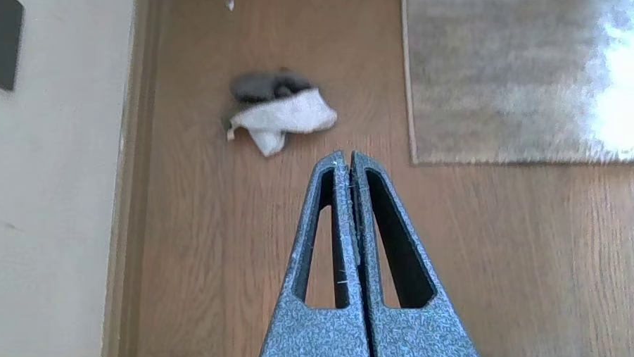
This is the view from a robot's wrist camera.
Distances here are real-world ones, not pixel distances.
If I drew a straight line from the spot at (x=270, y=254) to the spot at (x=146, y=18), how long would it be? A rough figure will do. roughly 41 cm
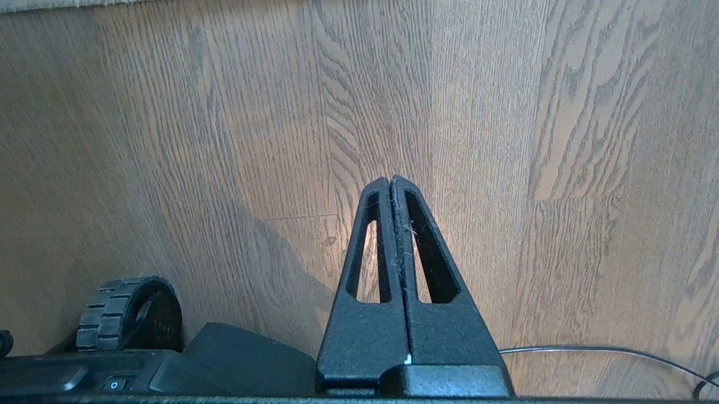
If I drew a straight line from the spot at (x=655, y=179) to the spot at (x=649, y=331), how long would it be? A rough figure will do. roughly 26 cm
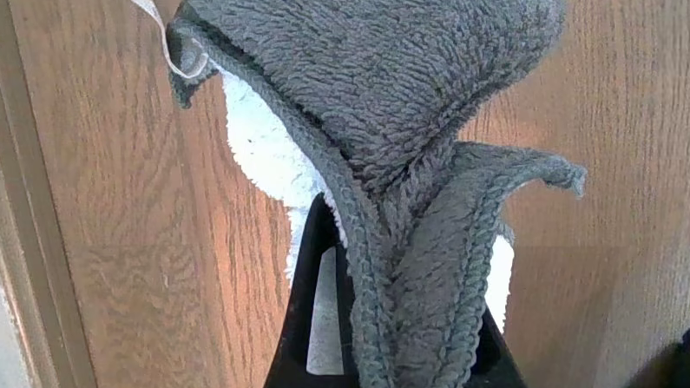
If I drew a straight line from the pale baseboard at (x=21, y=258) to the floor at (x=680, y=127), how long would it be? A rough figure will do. roughly 54 cm
